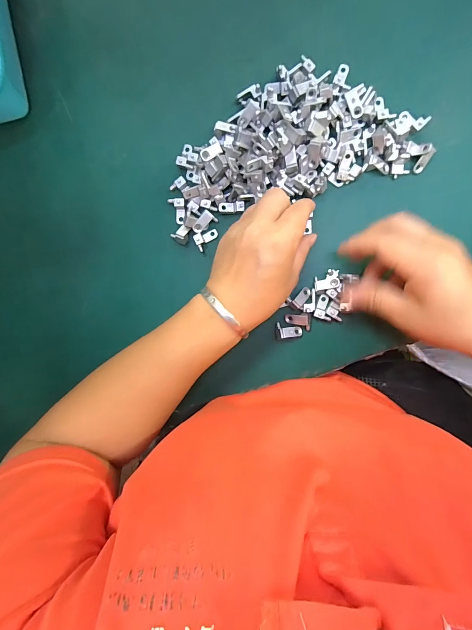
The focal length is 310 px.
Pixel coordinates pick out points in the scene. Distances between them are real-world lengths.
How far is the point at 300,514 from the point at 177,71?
14.77 inches

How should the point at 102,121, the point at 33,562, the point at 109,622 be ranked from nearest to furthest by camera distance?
the point at 109,622
the point at 33,562
the point at 102,121

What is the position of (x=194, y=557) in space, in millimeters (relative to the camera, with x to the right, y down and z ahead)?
(-19, 114, 148)

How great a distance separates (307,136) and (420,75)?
0.375 feet

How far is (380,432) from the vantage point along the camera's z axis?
0.226 metres

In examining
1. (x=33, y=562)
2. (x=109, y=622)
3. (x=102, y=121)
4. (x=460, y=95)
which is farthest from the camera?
(x=102, y=121)

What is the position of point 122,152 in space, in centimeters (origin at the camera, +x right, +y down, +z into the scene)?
(-11.5, -16.4, 31.8)

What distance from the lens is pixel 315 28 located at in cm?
28.3

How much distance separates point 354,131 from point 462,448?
0.892 ft

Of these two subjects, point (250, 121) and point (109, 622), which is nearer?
point (109, 622)

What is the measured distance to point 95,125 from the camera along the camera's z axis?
1.040 ft

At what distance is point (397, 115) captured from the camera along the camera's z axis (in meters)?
0.282

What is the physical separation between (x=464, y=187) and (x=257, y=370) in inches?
10.00

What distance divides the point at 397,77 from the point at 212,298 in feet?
0.850

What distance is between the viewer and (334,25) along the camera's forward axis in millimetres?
280

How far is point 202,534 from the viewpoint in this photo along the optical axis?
6.18 inches

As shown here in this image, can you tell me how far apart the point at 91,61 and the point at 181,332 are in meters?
0.284

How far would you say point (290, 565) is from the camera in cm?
14.8

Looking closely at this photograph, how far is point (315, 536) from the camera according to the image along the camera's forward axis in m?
0.172

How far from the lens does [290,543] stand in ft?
0.517

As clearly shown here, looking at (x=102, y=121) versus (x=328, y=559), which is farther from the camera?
(x=102, y=121)

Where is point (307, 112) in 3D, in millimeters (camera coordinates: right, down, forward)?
(62, -175, 273)

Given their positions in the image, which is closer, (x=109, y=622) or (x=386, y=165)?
(x=109, y=622)
